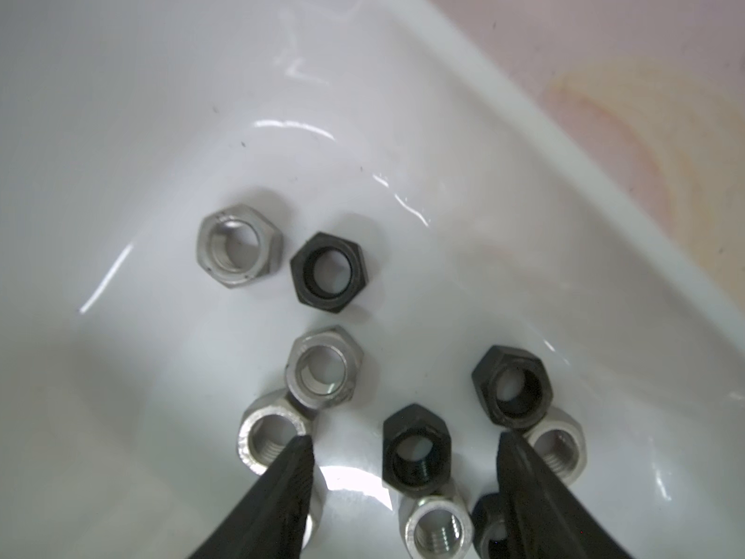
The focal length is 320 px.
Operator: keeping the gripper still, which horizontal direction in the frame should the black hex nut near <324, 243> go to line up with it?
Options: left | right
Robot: right
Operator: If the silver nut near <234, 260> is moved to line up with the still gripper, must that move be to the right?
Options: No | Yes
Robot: Yes
